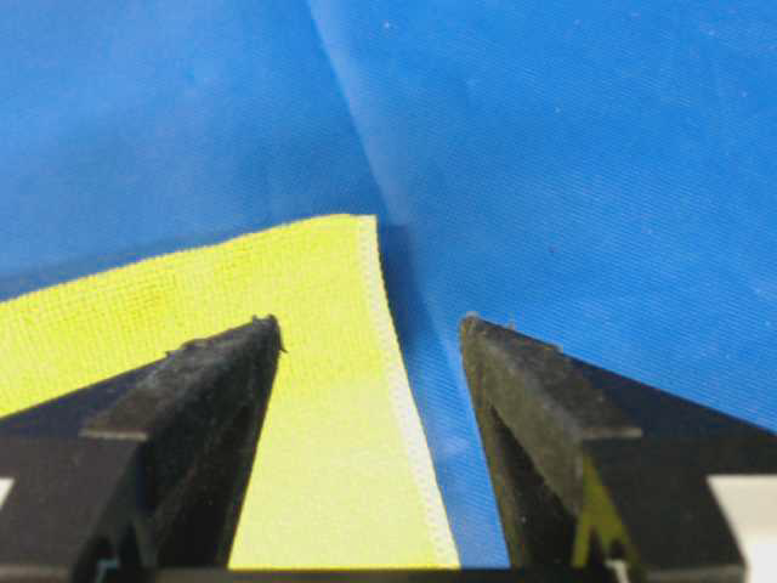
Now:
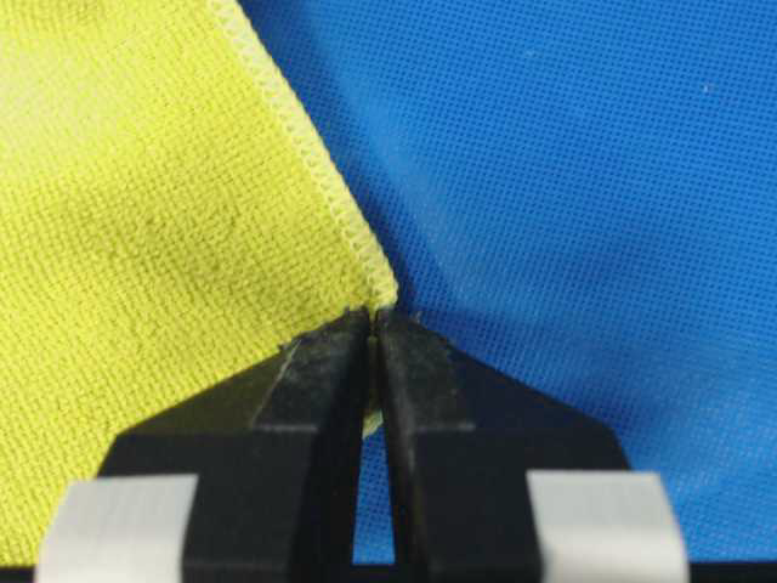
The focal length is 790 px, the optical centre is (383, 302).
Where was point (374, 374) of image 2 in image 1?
on the gripper
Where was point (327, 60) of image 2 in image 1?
hidden
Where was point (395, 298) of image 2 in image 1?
moved
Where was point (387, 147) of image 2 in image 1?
hidden
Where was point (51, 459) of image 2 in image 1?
out of view
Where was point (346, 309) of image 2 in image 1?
moved
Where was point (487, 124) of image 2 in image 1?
hidden
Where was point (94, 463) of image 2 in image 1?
out of view
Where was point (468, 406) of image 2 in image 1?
on the gripper
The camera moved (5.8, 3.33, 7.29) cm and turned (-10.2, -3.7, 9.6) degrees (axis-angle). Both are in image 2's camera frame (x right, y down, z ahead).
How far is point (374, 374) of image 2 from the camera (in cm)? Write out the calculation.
In image 1: it moves with the camera, so can't triangulate
Estimated depth ≈ 14.7 cm
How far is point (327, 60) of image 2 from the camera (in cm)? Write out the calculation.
In image 1: hidden, so can't triangulate
Estimated depth ≈ 16.7 cm
